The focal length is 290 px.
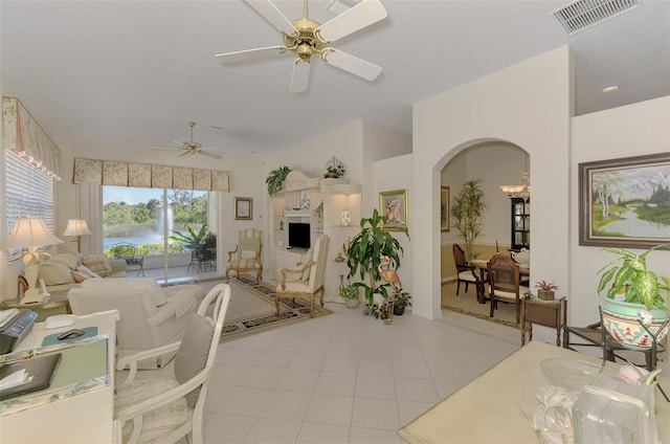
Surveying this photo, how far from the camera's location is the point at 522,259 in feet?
14.7

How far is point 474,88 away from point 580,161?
141 centimetres

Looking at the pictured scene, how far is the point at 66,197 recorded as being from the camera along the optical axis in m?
5.57

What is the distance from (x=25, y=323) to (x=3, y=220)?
2.43 m

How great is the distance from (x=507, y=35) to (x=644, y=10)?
38.6 inches

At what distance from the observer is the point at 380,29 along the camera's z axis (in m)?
2.48

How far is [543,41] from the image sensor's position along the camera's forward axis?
8.76ft

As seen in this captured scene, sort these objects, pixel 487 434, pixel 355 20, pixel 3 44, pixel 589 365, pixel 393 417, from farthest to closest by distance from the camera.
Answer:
pixel 3 44
pixel 393 417
pixel 355 20
pixel 589 365
pixel 487 434

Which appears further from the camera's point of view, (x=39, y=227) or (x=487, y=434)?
(x=39, y=227)

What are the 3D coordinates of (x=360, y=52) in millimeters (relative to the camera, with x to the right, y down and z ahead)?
(253, -1667, 2820)

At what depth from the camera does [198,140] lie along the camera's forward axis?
235 inches

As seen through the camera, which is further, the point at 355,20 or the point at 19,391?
the point at 355,20

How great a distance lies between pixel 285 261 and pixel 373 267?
8.45ft

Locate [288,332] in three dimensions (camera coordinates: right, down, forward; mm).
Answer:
(-580, 1376, 3564)

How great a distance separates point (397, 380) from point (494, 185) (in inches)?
207

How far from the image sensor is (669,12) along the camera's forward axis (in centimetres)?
232

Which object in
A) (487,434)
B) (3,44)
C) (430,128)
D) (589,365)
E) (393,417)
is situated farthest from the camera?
(430,128)

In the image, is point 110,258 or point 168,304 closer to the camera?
point 168,304

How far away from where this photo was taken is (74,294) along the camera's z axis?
227cm

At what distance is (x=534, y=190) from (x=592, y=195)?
46 centimetres

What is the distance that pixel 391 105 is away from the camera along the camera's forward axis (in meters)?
4.14

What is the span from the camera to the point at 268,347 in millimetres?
3172

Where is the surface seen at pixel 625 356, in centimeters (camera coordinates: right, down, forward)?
(267, 124, 263)
